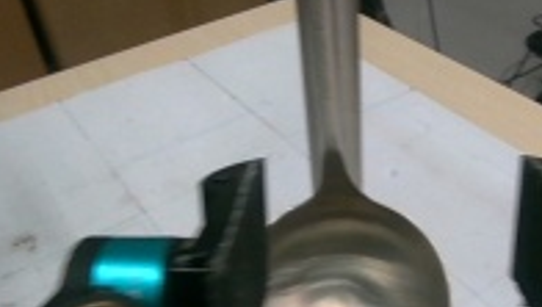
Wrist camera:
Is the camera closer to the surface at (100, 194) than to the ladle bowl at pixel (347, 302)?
no
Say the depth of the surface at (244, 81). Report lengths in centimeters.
The z-distance from the camera to the surface at (244, 81) is 57.5 centimeters.
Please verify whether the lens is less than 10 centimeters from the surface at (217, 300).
yes
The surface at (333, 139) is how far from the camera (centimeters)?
The camera is separated from the surface at (333, 139) by 19.9 centimeters.
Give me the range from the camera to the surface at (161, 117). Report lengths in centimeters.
Looking through the camera, the surface at (161, 117) is about 53.9 centimeters away.
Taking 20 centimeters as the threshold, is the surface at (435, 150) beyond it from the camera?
yes
